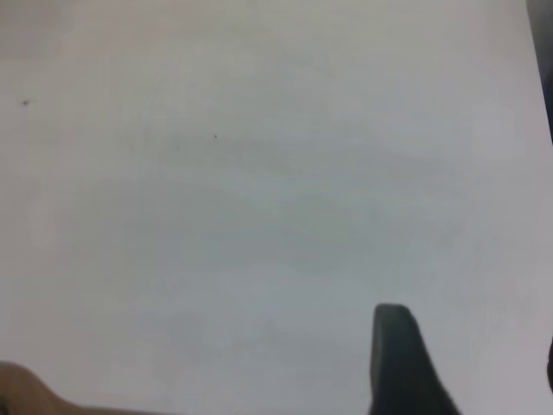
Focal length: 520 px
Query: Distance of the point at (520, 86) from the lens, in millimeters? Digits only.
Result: 540
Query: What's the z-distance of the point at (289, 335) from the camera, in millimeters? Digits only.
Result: 421
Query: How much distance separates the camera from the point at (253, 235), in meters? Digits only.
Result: 0.459
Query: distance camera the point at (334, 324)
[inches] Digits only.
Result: 16.8
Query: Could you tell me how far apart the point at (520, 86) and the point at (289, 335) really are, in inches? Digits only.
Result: 13.8
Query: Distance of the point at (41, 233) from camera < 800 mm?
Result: Yes
